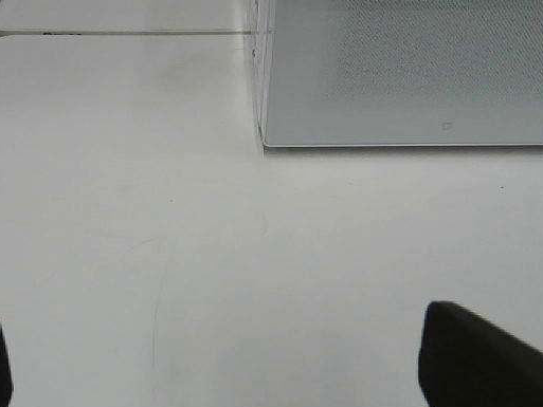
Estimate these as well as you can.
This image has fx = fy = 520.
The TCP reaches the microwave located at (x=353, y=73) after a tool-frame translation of 123 mm to the right, 39 mm up and 365 mm forward.
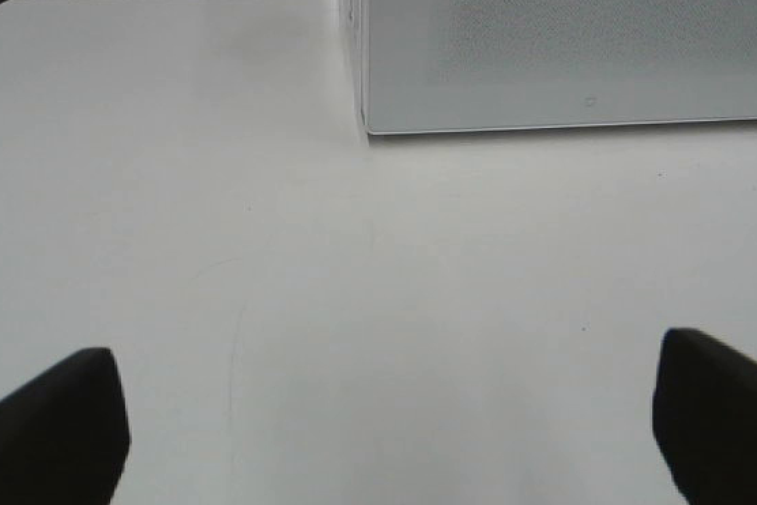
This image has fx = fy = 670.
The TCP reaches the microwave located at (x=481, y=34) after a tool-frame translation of 69 mm to the right, 37 mm up and 399 mm forward.
